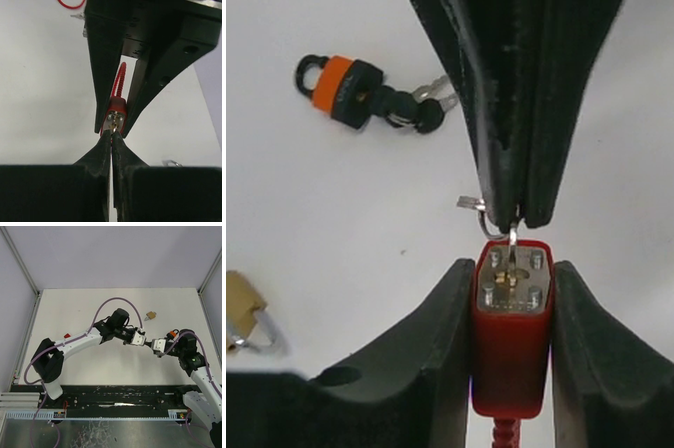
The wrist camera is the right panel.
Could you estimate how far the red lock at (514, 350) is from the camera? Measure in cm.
11.9
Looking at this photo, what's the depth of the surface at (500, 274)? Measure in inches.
4.9
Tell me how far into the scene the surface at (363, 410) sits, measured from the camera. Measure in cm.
4.6
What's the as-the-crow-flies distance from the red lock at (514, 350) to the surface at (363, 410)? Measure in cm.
7.7
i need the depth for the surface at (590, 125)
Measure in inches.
12.3
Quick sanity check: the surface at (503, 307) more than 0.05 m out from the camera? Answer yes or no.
Yes.
